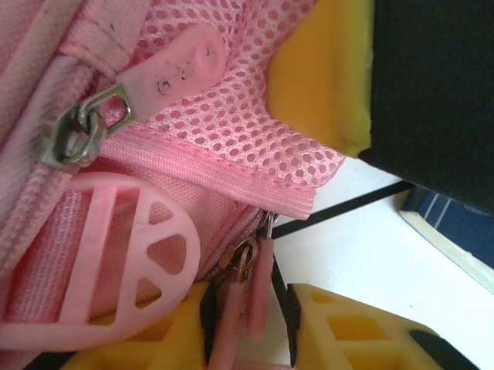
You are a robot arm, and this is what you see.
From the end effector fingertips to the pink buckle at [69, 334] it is 2.0in.
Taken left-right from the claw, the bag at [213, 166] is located 0.4in to the left.
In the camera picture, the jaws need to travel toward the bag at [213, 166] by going up.
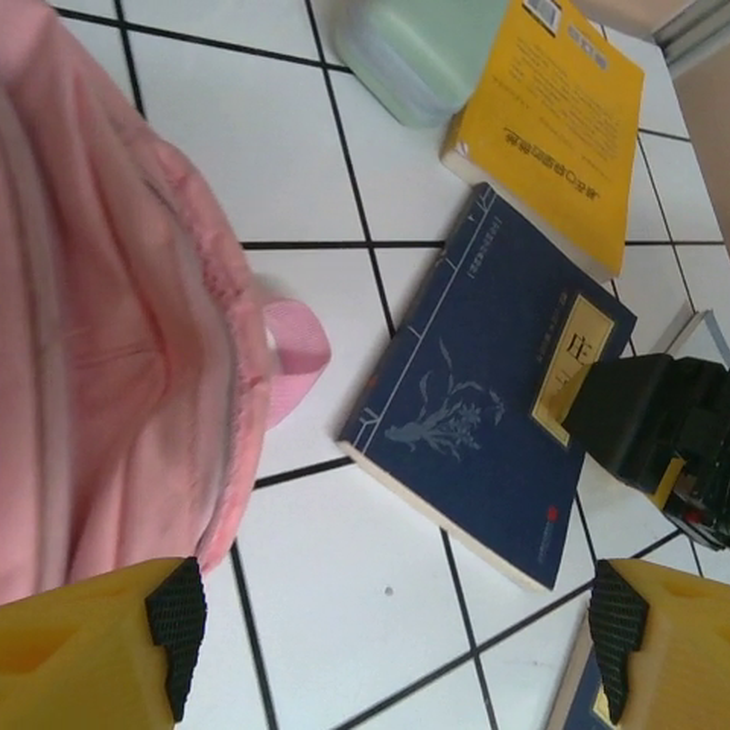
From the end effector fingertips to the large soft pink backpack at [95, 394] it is 4.4in.
